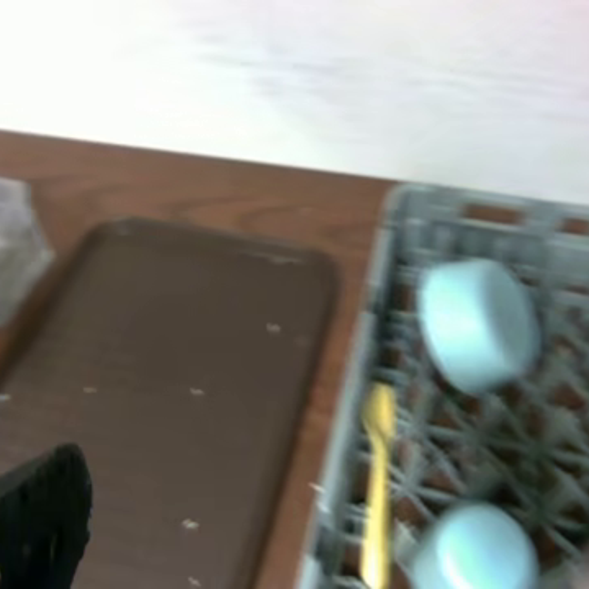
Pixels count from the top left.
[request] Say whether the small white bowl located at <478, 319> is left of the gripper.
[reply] Nope.
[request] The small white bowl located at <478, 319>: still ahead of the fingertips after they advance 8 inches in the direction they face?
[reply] Yep.
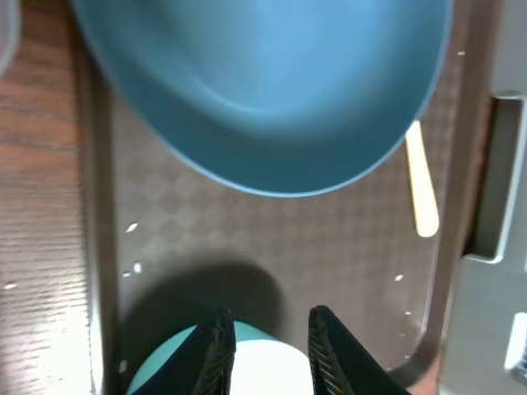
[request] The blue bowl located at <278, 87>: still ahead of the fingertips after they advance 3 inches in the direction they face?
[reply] Yep.
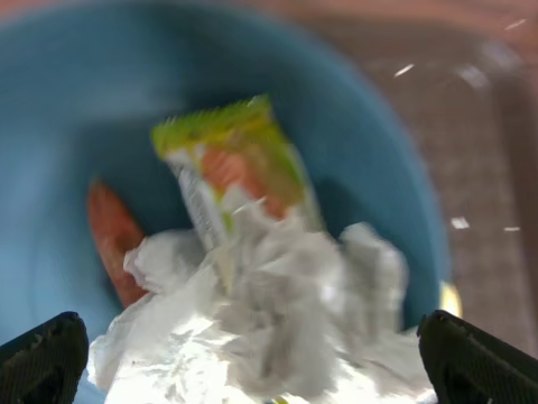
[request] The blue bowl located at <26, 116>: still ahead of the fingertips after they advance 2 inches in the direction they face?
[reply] Yep.
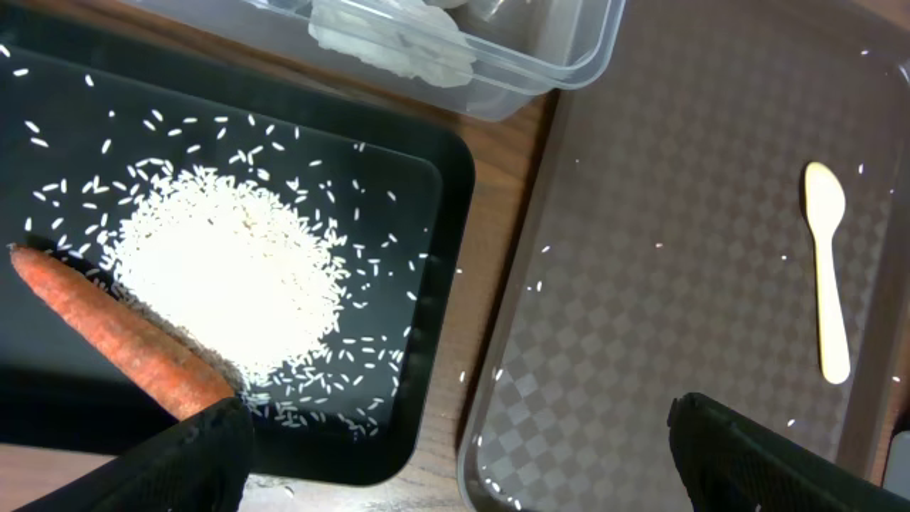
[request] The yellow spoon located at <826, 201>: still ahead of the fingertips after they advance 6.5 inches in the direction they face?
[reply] Yep.
